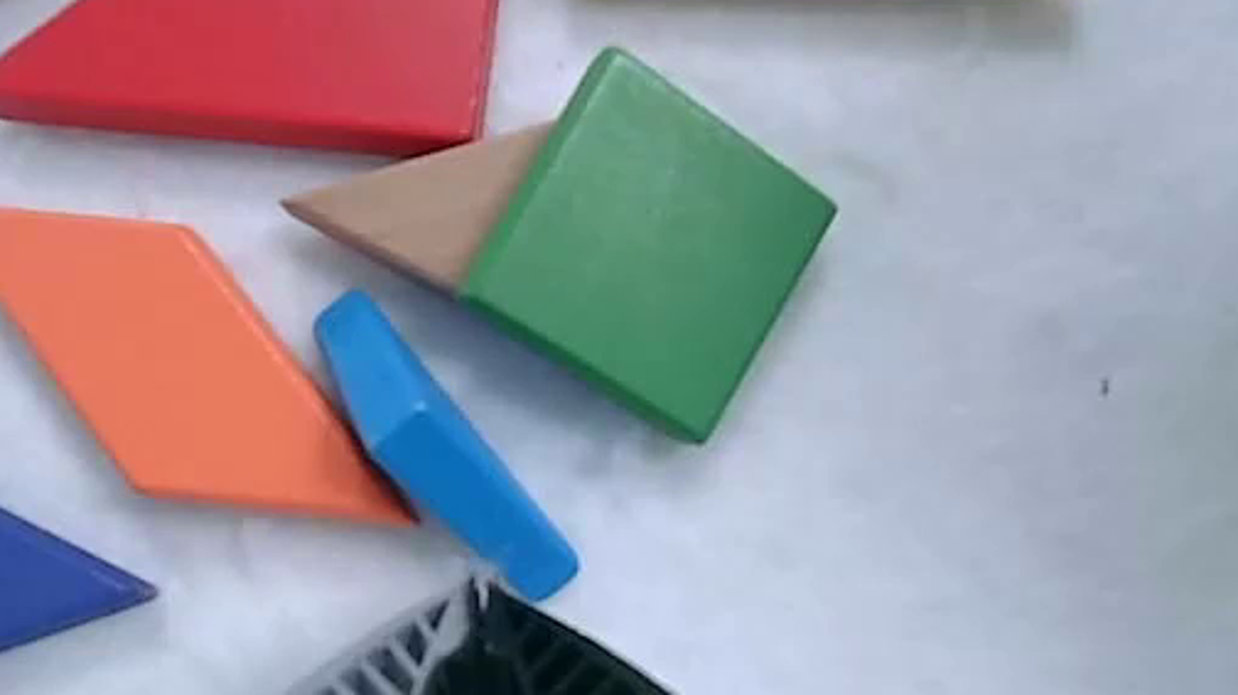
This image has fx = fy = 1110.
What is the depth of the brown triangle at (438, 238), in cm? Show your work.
Real size ≈ 1.8 cm
Edges: (417, 161), (453, 291)
Apparent size = √((453 − 417)² + (291 − 161)²) = 135 px
Depth = focal length × real size / apparent size = 1110 × 1.8 / 135 = 14.8 cm
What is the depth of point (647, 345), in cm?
13.2
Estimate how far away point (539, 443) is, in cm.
14.5
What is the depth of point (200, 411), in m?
0.14
